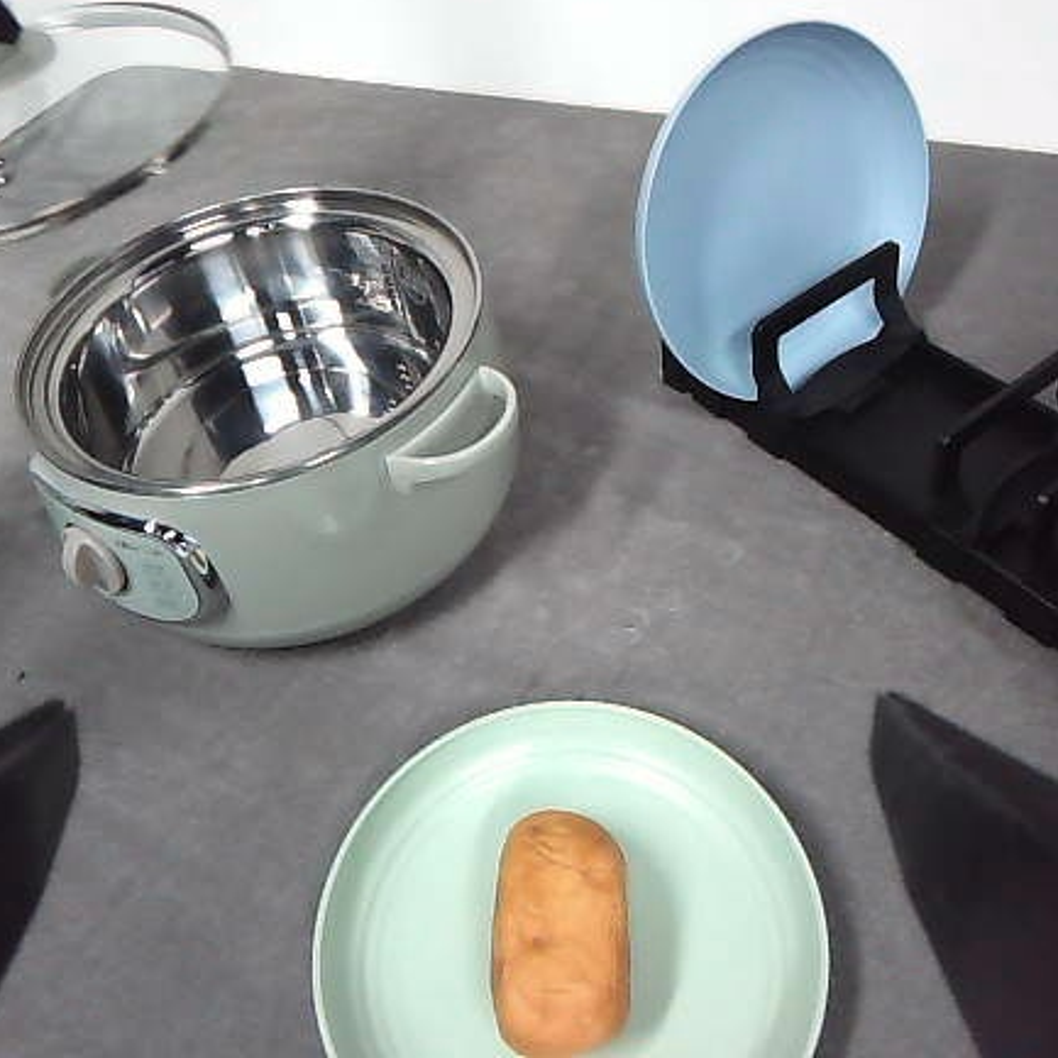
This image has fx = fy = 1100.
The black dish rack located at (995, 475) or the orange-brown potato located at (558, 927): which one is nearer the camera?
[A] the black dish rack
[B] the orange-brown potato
B

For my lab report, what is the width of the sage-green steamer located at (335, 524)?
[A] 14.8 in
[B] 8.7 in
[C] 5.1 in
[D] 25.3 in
B

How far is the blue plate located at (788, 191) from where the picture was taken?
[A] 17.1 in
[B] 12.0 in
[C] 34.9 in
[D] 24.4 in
D

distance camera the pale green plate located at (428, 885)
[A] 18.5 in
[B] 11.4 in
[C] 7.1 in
A

